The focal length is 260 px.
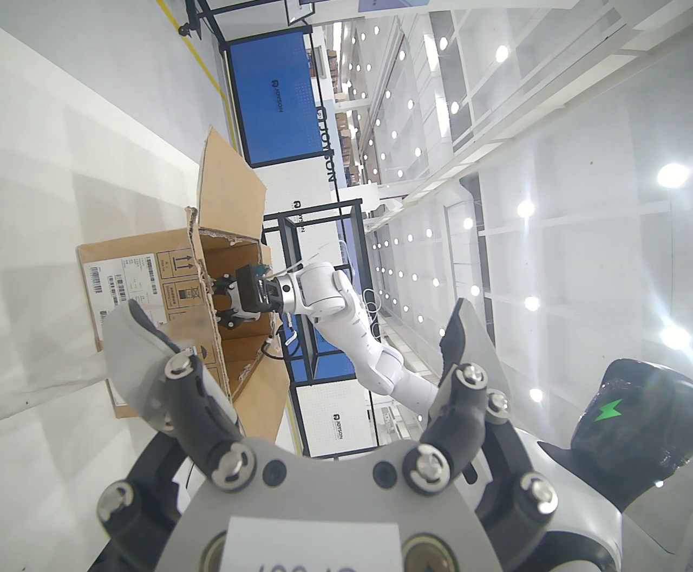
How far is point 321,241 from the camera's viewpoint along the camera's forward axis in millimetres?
3235

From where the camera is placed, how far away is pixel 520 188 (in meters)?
4.216

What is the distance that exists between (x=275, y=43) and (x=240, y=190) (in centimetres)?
384.9

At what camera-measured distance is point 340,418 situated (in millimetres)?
3292

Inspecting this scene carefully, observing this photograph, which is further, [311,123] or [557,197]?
[557,197]

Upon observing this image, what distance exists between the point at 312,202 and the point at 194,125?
1421 millimetres

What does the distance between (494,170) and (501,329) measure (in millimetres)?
2935

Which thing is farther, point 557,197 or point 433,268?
point 433,268

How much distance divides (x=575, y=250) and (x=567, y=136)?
1684mm

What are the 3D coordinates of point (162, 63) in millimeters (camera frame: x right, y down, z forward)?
(-1196, -1611, 1698)

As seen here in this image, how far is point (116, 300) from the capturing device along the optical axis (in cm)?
31.6

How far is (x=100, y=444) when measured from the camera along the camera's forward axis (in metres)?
0.298

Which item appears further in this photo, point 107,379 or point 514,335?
point 514,335

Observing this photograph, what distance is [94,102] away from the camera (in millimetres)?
351

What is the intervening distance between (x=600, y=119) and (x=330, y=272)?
5.095 metres

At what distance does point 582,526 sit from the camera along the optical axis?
320 mm

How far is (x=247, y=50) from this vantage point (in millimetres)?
2978

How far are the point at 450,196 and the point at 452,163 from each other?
33.64 inches

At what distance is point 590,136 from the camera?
130.14 inches

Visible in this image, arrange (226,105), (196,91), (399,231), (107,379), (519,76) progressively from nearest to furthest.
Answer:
(107,379), (196,91), (226,105), (519,76), (399,231)

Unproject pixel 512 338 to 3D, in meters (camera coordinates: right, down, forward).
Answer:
(3.319, 0.878, 4.636)

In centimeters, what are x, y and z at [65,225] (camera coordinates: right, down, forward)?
(-32.5, -8.0, 29.5)

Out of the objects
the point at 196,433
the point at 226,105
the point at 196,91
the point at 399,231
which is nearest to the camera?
the point at 196,433
